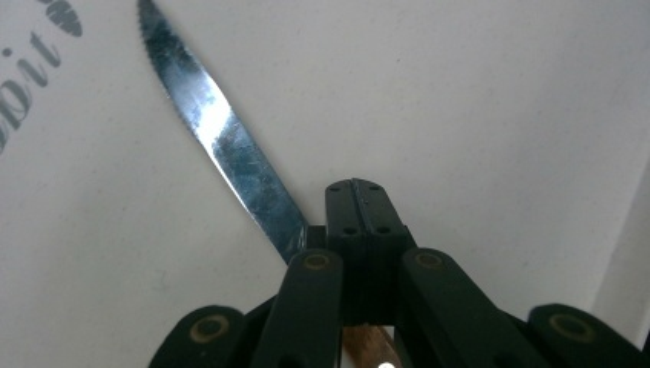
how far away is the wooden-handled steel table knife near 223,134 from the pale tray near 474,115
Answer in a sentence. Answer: The direct distance between the pale tray near 474,115 and the wooden-handled steel table knife near 223,134 works out to 9.0 cm.
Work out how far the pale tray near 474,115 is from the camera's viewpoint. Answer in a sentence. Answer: The camera's distance to the pale tray near 474,115 comes out to 12.2 cm.
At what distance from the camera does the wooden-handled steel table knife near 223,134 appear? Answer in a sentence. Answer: The depth at the wooden-handled steel table knife near 223,134 is 11.3 cm.
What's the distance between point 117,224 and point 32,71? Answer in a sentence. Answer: Point 117,224 and point 32,71 are 5.8 cm apart.
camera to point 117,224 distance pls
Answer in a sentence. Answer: The camera's distance to point 117,224 comes out to 10.8 cm.
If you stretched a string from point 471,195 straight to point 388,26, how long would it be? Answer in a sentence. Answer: Going straight from point 471,195 to point 388,26 covers 6.8 cm.
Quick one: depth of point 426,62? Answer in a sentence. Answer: From the viewpoint of this photo, point 426,62 is 12.2 cm away.
